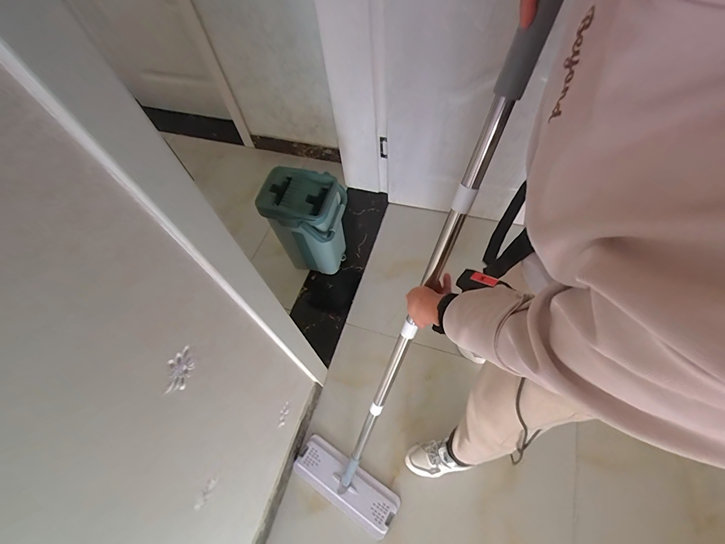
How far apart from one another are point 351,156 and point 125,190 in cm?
109.7

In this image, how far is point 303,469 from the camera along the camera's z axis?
1022mm

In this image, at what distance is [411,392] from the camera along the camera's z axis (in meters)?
1.12

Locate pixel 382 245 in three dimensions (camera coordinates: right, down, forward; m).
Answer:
(0.082, -0.105, 1.372)

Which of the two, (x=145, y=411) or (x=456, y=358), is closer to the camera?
(x=145, y=411)

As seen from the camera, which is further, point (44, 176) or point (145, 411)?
point (145, 411)

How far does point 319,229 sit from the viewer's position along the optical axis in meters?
1.08

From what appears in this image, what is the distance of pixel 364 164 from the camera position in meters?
1.38

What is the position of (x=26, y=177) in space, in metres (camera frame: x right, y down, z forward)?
(-0.255, -0.072, 0.260)

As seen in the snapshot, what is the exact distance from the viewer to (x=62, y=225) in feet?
0.95

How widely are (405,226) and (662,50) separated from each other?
1.27 meters

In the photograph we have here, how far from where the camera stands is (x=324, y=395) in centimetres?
113.6

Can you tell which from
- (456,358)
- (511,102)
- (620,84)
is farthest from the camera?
(456,358)

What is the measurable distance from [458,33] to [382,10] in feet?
0.65

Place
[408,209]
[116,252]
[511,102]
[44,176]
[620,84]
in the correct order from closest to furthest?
[620,84] → [44,176] → [116,252] → [511,102] → [408,209]

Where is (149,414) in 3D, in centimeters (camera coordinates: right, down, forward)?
(-27.1, 18.1, 43.6)

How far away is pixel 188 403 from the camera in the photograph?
1.657 feet

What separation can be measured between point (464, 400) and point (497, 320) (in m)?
0.88

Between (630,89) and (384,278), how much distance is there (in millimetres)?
1135

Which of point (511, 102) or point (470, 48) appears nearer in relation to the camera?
point (511, 102)

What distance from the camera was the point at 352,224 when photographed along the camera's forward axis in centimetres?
143.5

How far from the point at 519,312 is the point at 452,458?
2.505 feet

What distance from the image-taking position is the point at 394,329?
119.3cm
